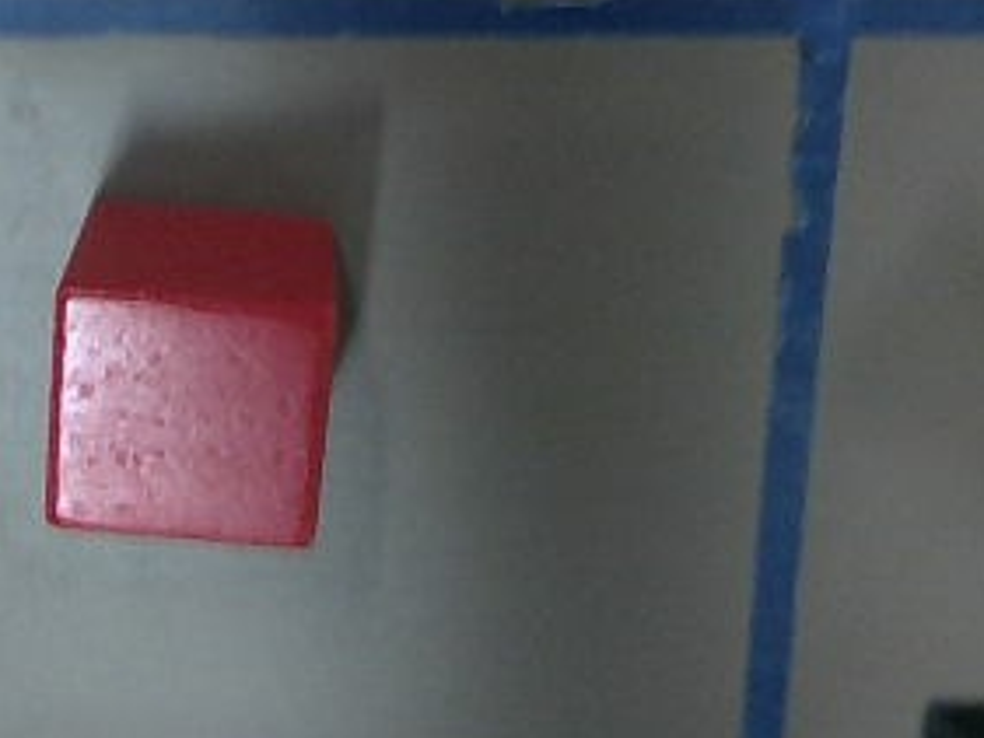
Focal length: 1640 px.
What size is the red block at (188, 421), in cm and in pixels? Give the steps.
Actual size: about 6.8 cm
Edge pixels: (179, 538), (207, 210)
Size in pixels = sqrt((207 - 179)^2 + (538 - 210)^2) = 329 px
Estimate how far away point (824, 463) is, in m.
0.37
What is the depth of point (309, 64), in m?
0.34
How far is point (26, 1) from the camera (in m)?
0.34
